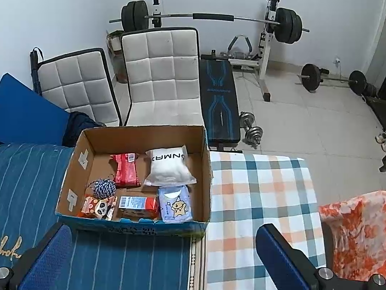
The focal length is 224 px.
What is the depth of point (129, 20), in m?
1.46
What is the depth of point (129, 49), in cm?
101.7
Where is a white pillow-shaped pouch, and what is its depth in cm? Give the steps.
Location: (169, 169)
Endpoints: (166, 148), (170, 186)
Size in the image = sqrt((170 - 166)^2 + (186 - 148)^2) = 38 px
Physical size: about 9.7 cm
Depth = focal length * physical size / size in the image = 224 * 9.7 / 38 = 57.2 cm
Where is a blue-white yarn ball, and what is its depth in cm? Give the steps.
Location: (103, 187)
Endpoints: (92, 188), (115, 188)
Size in the image = 115 - 92 = 23 px
Physical size: about 5.7 cm
Depth = focal length * physical size / size in the image = 224 * 5.7 / 23 = 55.5 cm
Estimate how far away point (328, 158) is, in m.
1.39
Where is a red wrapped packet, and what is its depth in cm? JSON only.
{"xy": [125, 170], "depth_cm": 57.8}
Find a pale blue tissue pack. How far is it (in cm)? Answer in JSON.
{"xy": [175, 204], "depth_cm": 50.9}
